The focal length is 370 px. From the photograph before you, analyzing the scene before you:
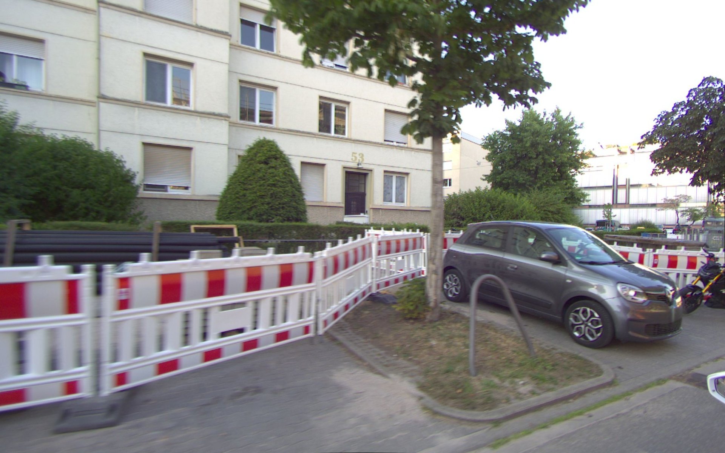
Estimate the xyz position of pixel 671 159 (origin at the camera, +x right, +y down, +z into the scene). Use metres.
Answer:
(11.78, -2.56, 14.28)

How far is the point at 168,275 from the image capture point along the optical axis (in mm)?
3193

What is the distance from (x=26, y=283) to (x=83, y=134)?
1291cm

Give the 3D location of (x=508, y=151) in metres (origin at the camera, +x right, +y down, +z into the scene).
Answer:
(11.78, -6.16, 30.56)

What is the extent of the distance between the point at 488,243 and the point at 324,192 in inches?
455

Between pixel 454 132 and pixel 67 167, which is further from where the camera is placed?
pixel 67 167

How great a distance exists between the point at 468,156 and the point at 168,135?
53.9 meters

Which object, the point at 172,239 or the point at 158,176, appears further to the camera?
the point at 158,176

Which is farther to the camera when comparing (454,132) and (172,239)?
(172,239)

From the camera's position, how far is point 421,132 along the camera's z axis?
16.9ft

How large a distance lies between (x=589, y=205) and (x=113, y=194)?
86.6 m

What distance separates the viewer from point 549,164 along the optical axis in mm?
30333

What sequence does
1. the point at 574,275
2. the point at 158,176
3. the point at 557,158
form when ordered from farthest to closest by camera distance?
the point at 557,158, the point at 158,176, the point at 574,275

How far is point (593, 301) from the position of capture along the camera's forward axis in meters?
4.75

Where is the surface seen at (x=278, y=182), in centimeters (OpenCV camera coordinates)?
(-251, -130, 1075)

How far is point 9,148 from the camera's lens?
8.49 metres

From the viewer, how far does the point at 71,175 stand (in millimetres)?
9539

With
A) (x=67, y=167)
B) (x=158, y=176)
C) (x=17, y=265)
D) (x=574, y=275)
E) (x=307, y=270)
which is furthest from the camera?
(x=158, y=176)

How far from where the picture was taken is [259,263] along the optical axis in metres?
3.85

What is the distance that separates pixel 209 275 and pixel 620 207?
87902 mm

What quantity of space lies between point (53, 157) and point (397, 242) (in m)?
9.34

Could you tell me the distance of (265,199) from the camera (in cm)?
1052

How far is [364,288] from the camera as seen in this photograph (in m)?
6.28
